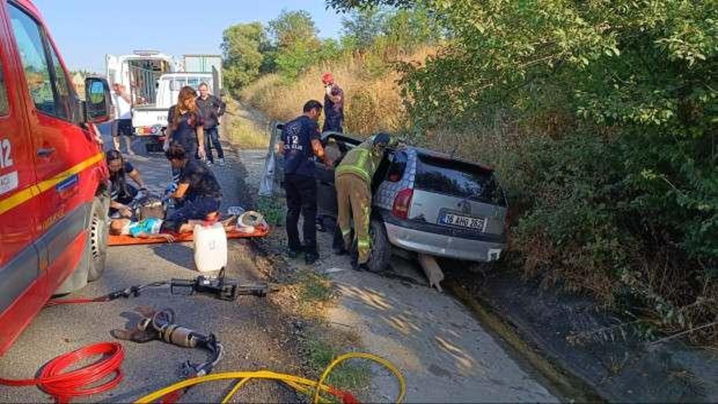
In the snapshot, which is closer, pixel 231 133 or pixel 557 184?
pixel 557 184

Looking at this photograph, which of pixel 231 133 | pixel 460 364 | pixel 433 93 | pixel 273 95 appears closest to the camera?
pixel 460 364

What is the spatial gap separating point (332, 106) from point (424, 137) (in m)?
2.37

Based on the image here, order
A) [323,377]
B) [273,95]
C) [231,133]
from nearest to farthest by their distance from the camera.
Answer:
[323,377]
[231,133]
[273,95]

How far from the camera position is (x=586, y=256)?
5.79 metres

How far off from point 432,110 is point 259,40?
52994mm

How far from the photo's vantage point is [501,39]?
17.5 ft

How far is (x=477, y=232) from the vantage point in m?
6.38

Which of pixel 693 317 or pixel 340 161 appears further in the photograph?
pixel 340 161

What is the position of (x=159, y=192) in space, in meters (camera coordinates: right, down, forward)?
(-3.07, -0.15, 9.09)

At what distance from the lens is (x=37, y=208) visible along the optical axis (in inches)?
139

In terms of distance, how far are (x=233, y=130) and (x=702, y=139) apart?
17.7 m

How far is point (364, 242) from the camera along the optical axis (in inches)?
252

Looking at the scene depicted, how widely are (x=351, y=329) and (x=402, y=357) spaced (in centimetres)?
60

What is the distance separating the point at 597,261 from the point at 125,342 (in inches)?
168

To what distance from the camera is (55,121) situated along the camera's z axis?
4.13 metres

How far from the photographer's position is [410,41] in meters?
22.0

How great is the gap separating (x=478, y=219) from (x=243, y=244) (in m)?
2.79

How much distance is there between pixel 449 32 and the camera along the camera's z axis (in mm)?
6688

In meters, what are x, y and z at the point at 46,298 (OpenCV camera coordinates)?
(-1.97, 0.61, 3.72)

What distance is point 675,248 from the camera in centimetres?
552

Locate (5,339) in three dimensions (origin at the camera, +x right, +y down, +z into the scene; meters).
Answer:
(-1.86, 0.72, 3.11)

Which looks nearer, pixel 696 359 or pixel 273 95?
pixel 696 359
